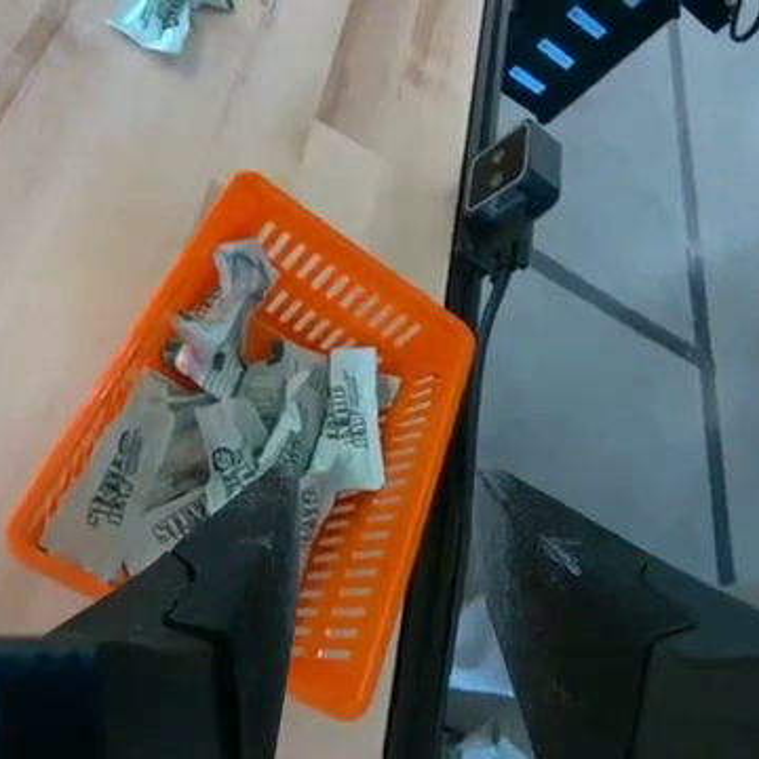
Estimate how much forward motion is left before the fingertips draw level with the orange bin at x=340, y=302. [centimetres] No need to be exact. 17 cm
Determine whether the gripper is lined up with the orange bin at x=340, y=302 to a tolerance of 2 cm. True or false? true
